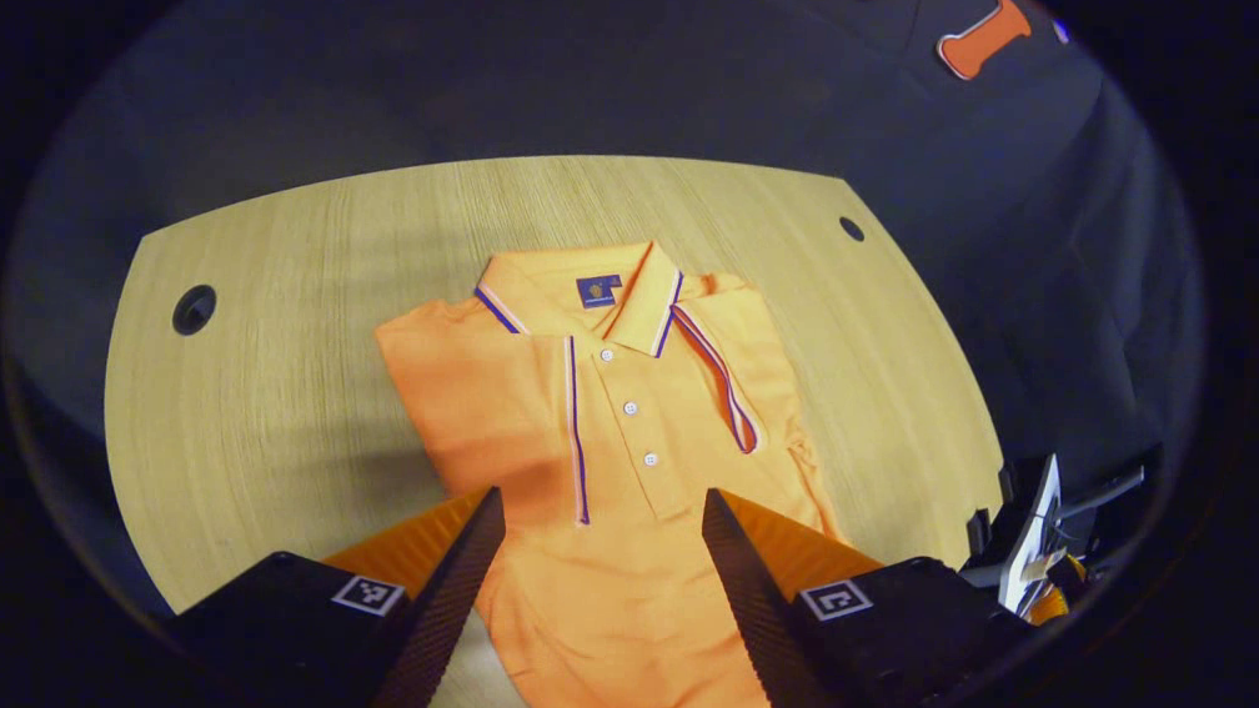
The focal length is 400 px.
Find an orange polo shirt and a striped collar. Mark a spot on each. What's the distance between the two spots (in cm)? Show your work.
Orange polo shirt: at (596, 382), depth ≈ 31.0 cm
Striped collar: at (530, 311), depth ≈ 32.2 cm
Gap in the image plane ≈ 8.4 cm
Depth gap = 32.2 − 31.0 = 1.2 cm
Straight-line distance = √(gap in the image plane² + depth gap²) = √(8.4² + 1.2²) = 8.5 cm
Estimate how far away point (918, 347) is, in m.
0.453
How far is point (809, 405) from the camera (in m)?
0.337
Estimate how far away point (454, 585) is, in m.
0.087
